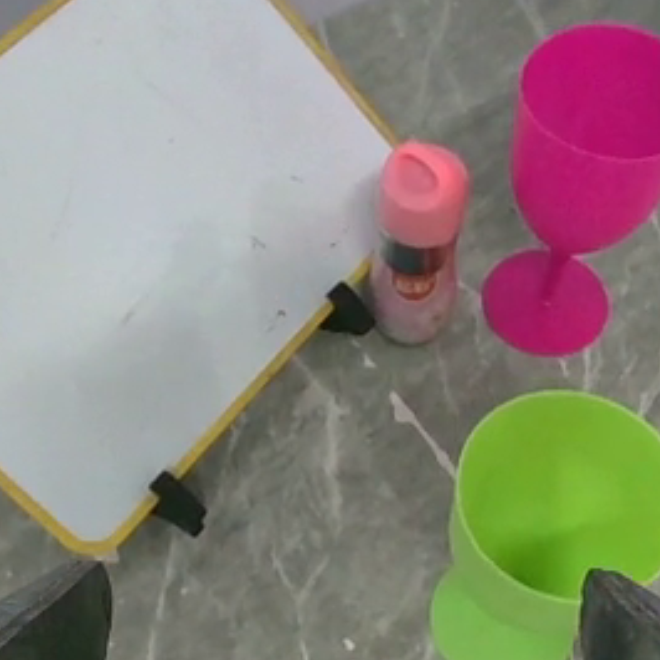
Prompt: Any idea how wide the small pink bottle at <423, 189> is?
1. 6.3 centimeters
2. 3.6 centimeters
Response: 2

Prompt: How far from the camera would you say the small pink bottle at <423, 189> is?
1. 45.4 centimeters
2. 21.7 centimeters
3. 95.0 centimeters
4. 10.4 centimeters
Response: 1

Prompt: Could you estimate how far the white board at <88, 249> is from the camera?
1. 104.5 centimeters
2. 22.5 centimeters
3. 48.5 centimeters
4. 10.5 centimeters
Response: 3

